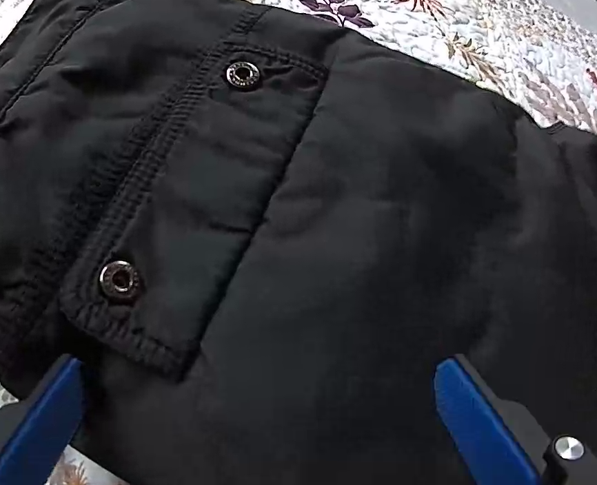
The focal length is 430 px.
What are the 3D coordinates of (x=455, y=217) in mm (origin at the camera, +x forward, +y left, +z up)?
(139, -54, 9)

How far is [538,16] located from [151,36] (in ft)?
1.921

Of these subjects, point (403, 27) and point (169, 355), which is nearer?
point (169, 355)

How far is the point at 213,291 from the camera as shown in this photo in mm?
111

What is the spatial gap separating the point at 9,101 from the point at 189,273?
0.081 meters

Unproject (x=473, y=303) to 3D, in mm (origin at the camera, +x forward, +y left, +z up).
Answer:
(128, -57, -19)

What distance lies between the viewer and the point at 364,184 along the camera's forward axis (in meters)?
0.132

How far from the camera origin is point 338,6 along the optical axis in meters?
0.298

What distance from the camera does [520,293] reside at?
13.6cm

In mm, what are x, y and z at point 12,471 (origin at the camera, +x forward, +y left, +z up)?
(60, 54, -45)

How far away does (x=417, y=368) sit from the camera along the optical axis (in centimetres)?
11.5

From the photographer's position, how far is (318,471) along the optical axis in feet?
0.324

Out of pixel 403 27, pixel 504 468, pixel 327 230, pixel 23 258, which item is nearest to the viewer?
pixel 504 468

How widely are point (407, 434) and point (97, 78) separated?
14.7 cm

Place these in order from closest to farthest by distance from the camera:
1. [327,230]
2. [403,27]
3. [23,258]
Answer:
1. [23,258]
2. [327,230]
3. [403,27]

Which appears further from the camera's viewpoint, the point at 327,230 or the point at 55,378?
the point at 327,230

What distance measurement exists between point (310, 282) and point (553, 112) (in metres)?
0.342

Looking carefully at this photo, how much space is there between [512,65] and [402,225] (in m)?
0.336

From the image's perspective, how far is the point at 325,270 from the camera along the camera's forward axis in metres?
0.118

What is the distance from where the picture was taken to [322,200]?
0.415 feet

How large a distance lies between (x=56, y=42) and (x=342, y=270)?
128 mm

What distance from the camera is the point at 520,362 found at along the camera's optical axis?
12.4 cm

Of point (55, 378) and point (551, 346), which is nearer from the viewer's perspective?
point (55, 378)
